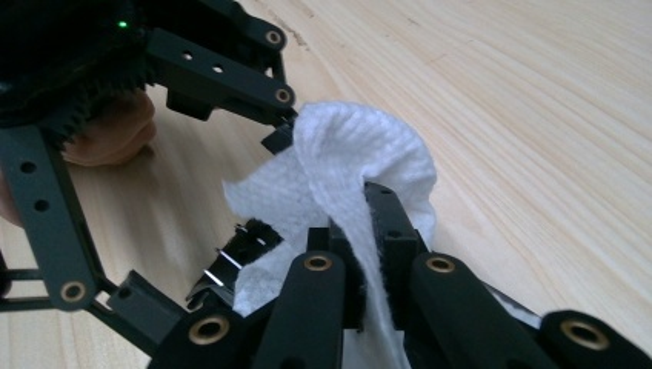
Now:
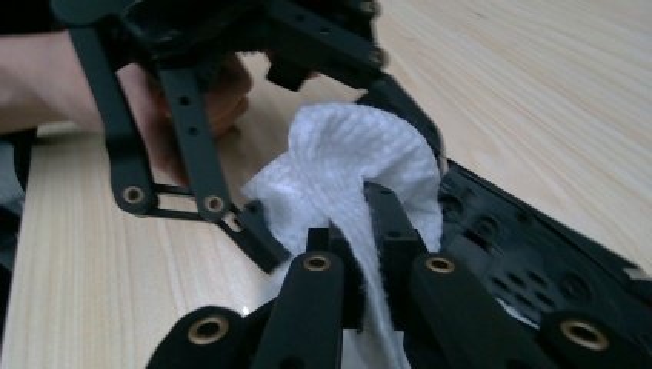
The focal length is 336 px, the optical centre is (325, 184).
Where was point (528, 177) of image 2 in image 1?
[451, 201]
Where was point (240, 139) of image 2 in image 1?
[155, 162]
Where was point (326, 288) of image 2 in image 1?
on the gripper
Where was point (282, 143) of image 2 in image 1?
[199, 165]
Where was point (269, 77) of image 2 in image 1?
[170, 106]
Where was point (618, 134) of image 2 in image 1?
[536, 154]
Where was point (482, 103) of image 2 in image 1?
[410, 119]
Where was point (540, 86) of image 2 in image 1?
[467, 102]
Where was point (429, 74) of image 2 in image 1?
[359, 86]
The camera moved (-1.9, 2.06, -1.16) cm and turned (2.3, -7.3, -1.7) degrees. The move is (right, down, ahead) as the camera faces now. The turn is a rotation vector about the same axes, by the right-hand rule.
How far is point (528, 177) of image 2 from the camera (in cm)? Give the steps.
In image 1: (451, 201)
Lens distortion: small
Without the rotation = (451, 201) rotated by (-2.3, 7.3, 1.7) degrees = (502, 221)
Shift in y = 221 - 177 = 44 px
Pixels from centre = 221 - 184 = 37 px
Depth = (focal length * move down - pixels from centre * move ahead) / shift = (336 * 2.06 - 37 * (-1.16)) / 44 = (692.16 - (-42.92)) / 44 = 735.08 / 44 = 16.7 cm
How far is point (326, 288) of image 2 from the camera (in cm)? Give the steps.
In image 1: it moves with the camera, so can't triangulate
Depth by eye ≈ 6.1 cm
